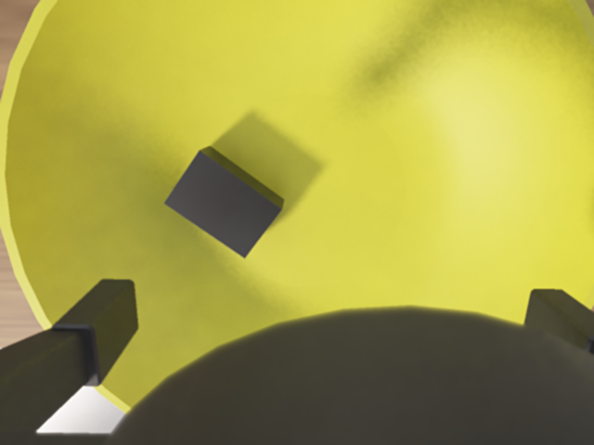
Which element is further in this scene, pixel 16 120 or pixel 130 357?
pixel 130 357

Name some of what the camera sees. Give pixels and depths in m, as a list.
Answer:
- bowl [329,120]: 0.147 m
- block [225,201]: 0.140 m

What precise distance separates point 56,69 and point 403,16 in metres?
0.10

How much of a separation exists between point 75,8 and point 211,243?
8.6 centimetres

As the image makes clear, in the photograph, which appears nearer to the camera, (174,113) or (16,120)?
(16,120)

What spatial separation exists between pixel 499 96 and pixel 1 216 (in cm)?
15.3

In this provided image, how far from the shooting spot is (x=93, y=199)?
0.14 metres

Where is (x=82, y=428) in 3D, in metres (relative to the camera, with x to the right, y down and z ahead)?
(-0.100, 0.096, 0.193)

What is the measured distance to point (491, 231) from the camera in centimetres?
14.5

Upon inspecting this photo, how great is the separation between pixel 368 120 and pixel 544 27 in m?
0.06

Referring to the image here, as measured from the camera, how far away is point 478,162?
0.14m

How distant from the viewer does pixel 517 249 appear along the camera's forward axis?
0.458 ft

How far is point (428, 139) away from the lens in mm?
148

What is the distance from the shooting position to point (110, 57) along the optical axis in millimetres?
123

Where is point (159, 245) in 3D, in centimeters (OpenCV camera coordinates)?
(-5.2, 0.9, 15.5)

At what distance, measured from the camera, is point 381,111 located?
5.74 inches

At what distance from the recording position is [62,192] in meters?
0.13
